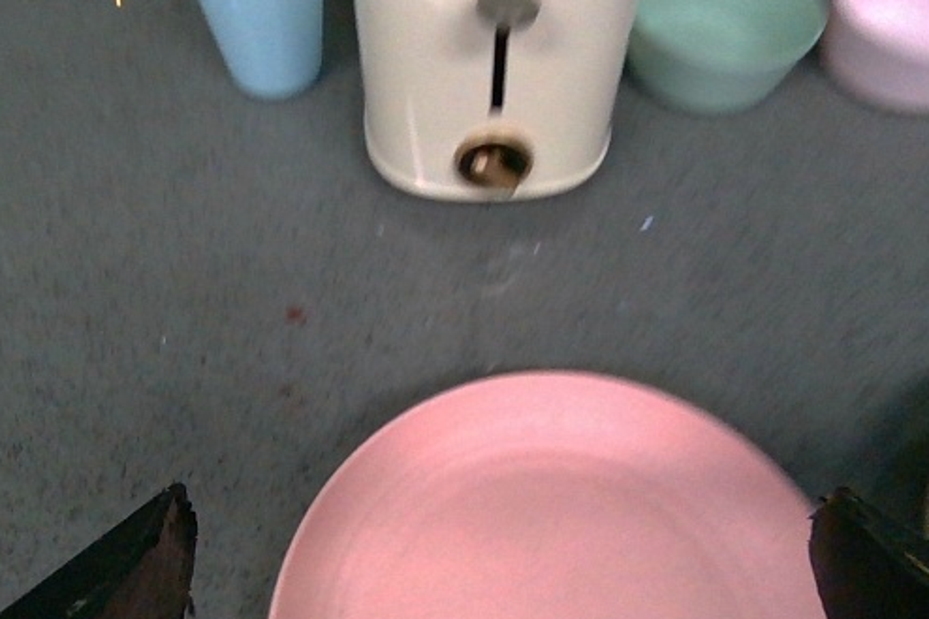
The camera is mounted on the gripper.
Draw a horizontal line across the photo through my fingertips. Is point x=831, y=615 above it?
no
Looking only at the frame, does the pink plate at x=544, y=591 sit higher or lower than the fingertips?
lower
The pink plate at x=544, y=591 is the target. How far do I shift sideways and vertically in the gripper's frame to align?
right 37 mm / down 169 mm
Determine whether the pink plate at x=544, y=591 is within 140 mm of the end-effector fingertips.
no
